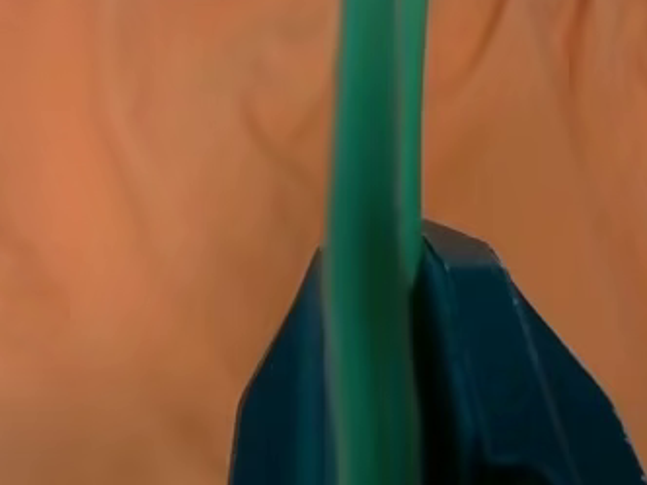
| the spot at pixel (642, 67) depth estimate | 22.8 centimeters. |
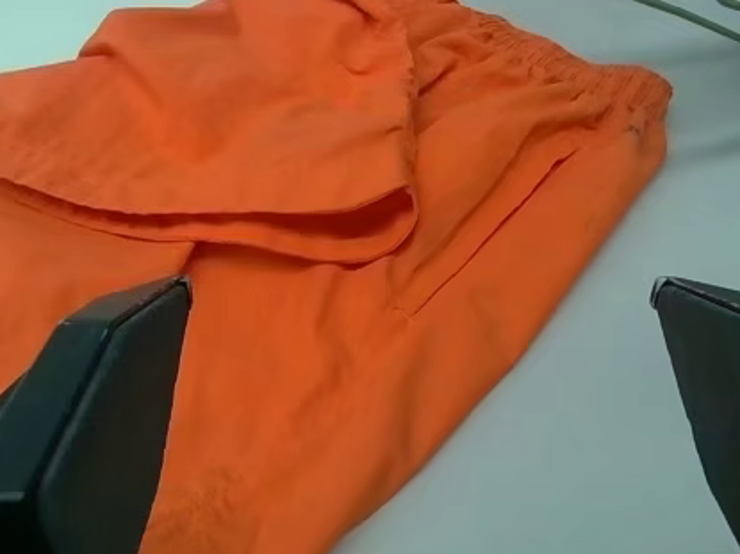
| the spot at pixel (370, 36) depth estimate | 36.7 centimeters. |
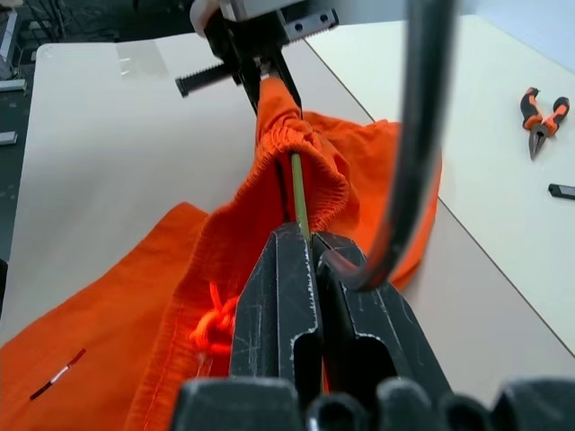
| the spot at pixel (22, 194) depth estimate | 32.5 centimeters. |
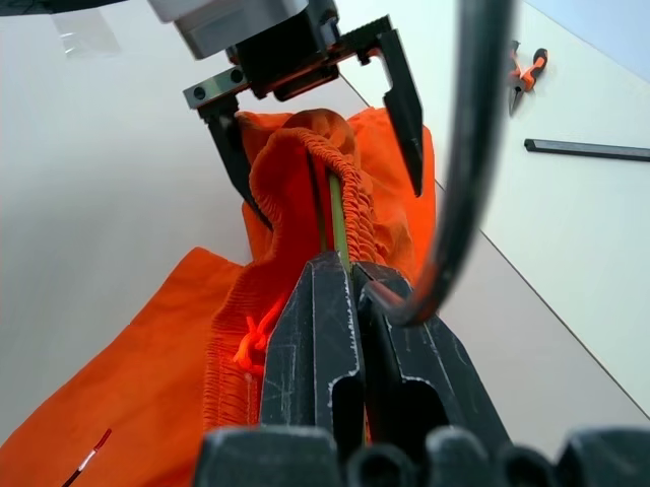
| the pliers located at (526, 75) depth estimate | 48.2 centimeters. |
